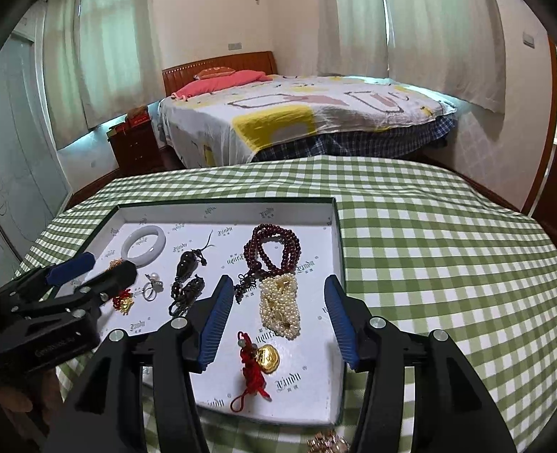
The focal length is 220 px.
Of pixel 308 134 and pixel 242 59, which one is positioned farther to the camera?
pixel 242 59

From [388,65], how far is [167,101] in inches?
74.23

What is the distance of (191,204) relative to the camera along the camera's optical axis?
0.26 meters

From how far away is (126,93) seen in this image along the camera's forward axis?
4.999ft

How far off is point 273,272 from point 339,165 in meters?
0.28

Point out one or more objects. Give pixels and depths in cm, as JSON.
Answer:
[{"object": "red-tasselled gold charm", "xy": [260, 367], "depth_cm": 13.4}]

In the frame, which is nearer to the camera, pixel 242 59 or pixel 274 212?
pixel 274 212

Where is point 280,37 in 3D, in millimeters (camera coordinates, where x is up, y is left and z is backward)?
(2255, -15, -1915)

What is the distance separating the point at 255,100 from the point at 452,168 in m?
1.41

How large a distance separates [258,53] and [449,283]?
2.91m

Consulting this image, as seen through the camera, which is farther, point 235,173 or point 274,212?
point 235,173

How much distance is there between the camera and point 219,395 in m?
0.12

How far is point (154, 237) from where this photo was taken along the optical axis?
266 mm

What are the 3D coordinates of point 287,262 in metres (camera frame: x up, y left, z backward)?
(-0.034, -0.009, -0.207)

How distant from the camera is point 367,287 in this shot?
0.604 feet

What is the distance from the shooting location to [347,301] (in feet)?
0.30

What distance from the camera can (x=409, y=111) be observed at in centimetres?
77.4

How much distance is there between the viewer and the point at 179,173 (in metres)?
0.48
